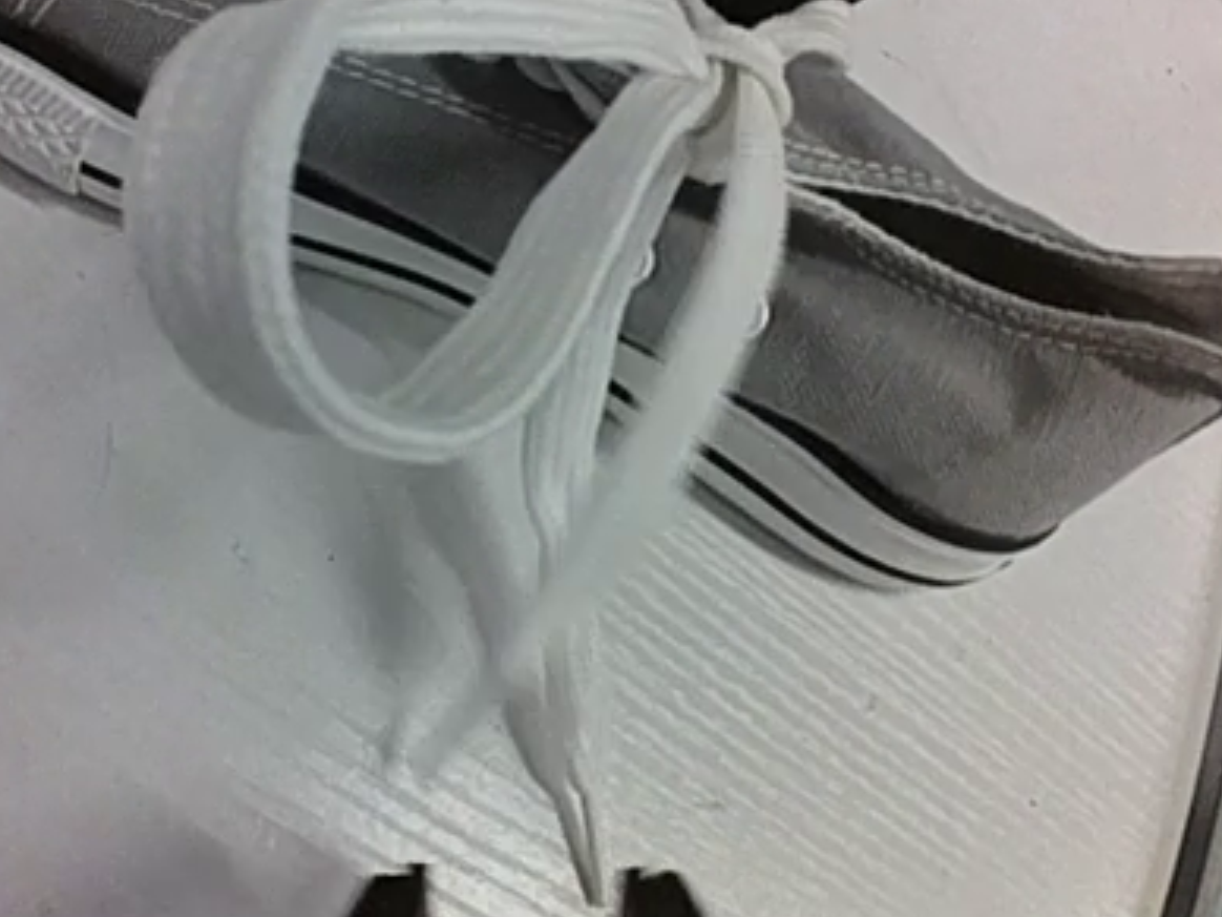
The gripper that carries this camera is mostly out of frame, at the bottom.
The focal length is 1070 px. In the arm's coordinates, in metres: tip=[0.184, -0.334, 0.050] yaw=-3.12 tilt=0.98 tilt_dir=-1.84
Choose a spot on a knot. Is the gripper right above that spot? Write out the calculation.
Knot: at (732, 61)
Where the gripper would land: (402, 897)
Gap right in the image ≈ 0.016 m
Gap up in the image ≈ 0.091 m
Image right, in the arm's axes = (cos(yaw), sin(yaw)) = (cos(-3.12), sin(-3.12)) = (-1.000, -0.022)
Image up, in the arm's axes = (-sin(yaw), cos(yaw)) = (0.022, -1.000)
Move = gap right × image right + gap up × image up = 0.016 × (-1.000, -0.022) + 0.091 × (0.022, -1.000) = (-0.014, -0.091) m
New position = tip + move = (0.184, -0.334) + (-0.014, -0.091) = (0.170, -0.425) m
Length of the move = √((-0.014)² + (-0.091)²) = 0.092 m
Lined up (within 0.02 m)? 0.092 ≥ 0.02, so no
